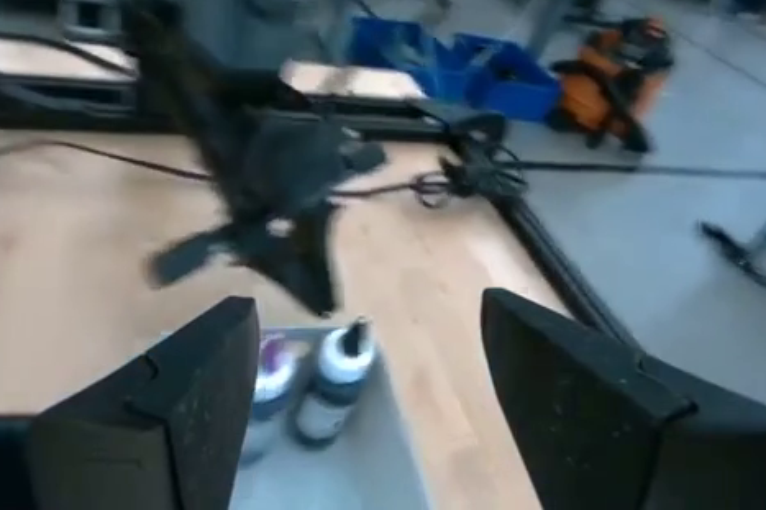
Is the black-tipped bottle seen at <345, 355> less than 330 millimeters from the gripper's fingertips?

Yes.

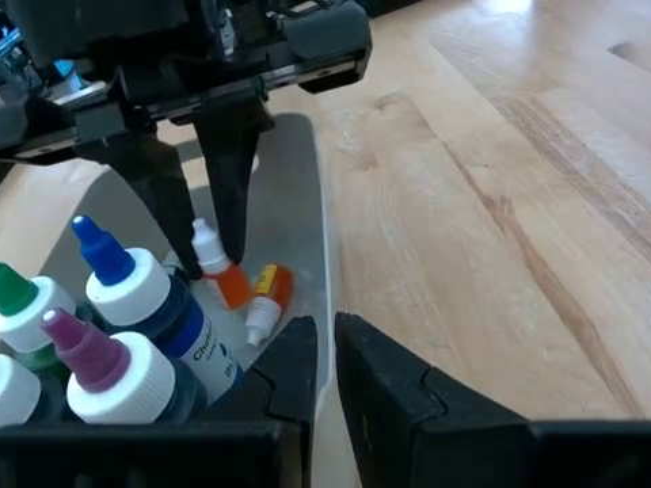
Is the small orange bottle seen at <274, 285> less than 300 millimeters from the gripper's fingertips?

Yes.

